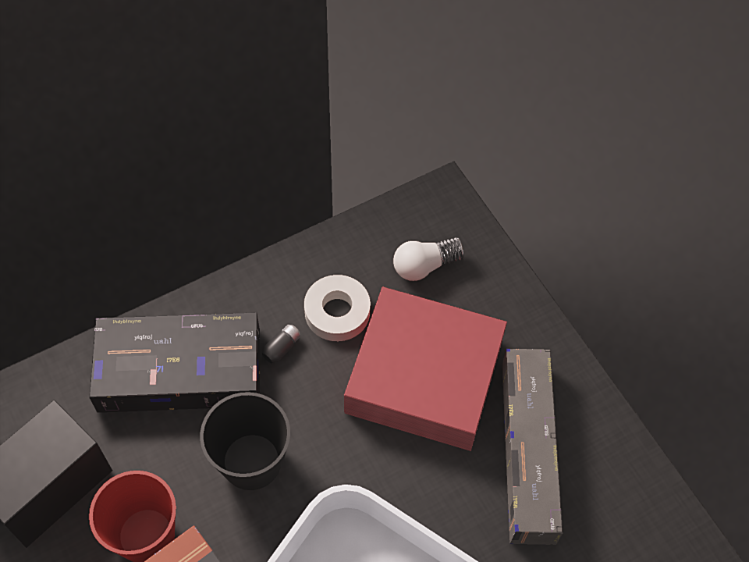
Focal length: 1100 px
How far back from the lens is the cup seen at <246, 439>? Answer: About 1.104 meters.
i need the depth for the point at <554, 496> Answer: About 1.043 meters.
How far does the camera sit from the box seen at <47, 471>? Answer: About 1.007 meters.
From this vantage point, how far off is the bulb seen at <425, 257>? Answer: About 1.170 meters.
